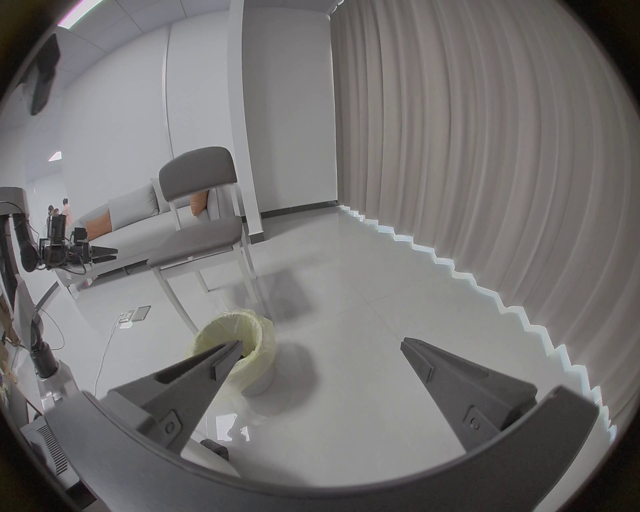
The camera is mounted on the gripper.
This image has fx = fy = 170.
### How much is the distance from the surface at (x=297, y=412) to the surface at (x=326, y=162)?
Close to 96.5 in.

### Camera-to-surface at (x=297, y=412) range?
Looks like 17.2 in.

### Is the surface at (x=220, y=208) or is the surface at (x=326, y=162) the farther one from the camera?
It would be the surface at (x=326, y=162).

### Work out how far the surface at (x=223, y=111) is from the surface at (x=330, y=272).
They're about 81.0 in apart.

